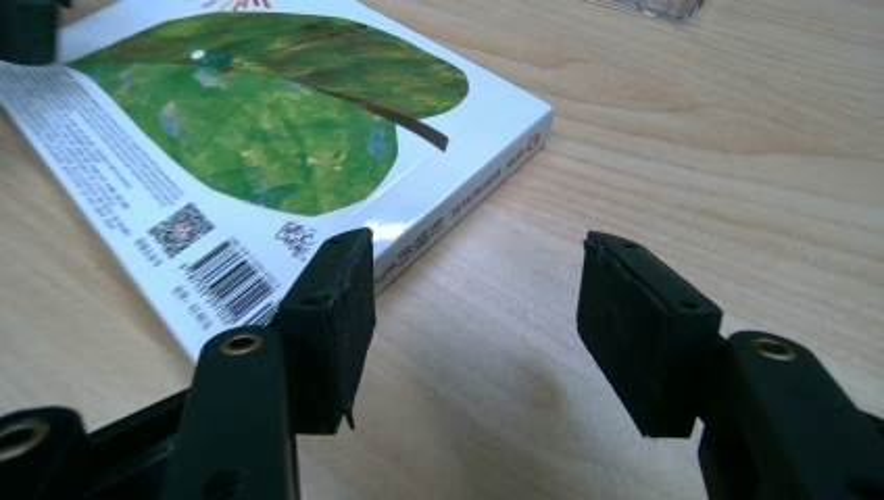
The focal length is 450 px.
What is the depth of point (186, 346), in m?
0.098
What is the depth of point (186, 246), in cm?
11.7
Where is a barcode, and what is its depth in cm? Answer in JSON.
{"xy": [228, 276], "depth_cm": 10.9}
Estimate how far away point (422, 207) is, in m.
0.119
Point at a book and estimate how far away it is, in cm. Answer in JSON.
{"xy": [244, 128], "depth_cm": 14.8}
